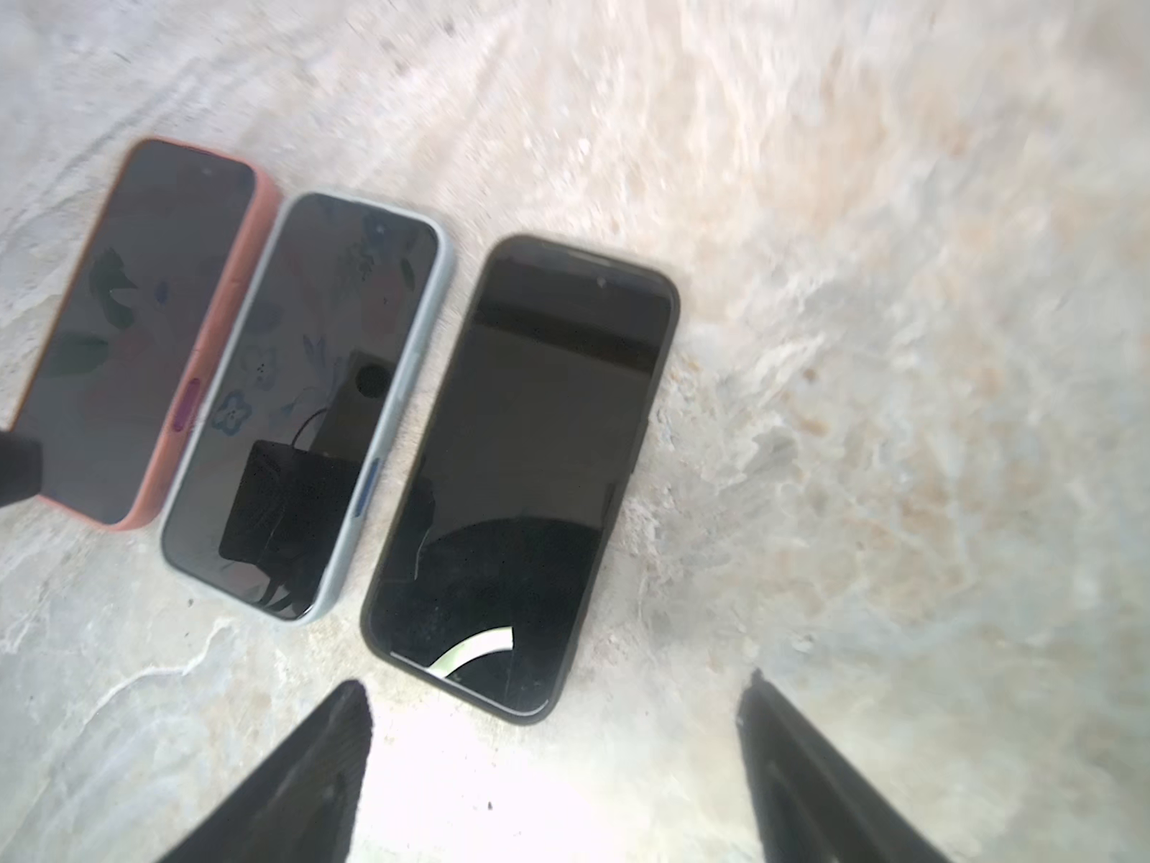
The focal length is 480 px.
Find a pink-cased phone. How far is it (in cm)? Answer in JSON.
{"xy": [171, 249], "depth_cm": 19.9}
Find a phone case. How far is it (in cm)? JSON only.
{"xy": [257, 220], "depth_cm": 19.8}
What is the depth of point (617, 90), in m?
0.195
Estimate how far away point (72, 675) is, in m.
0.191
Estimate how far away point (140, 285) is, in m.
0.199
